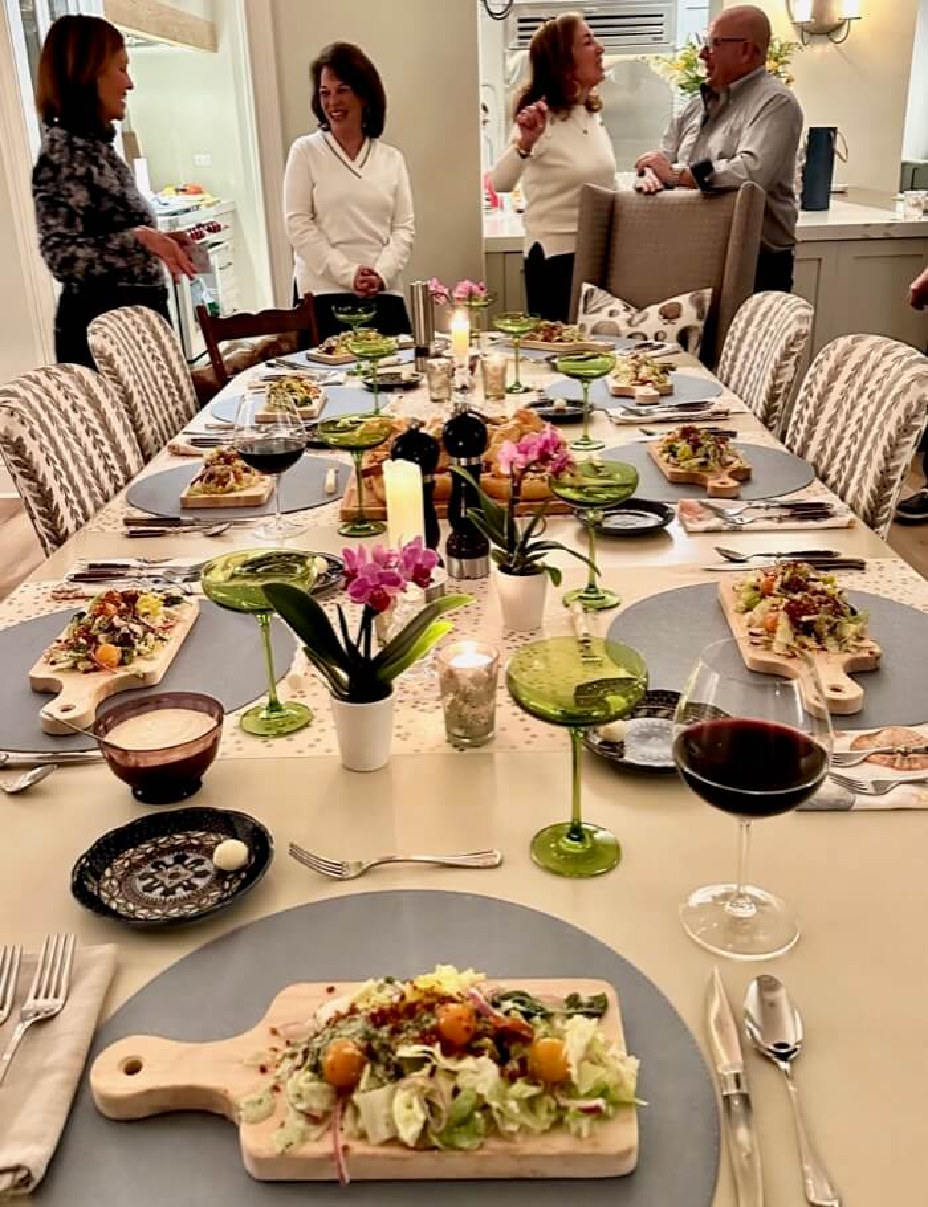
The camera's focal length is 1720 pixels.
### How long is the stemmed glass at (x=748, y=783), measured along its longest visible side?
0.22 m.

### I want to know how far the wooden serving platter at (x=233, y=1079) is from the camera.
1.08 m.

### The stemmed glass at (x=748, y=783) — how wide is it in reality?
0.09 m.

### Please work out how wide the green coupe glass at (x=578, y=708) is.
0.09 m.

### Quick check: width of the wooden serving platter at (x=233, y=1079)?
0.12 m.

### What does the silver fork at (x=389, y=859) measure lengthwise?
0.16 m.

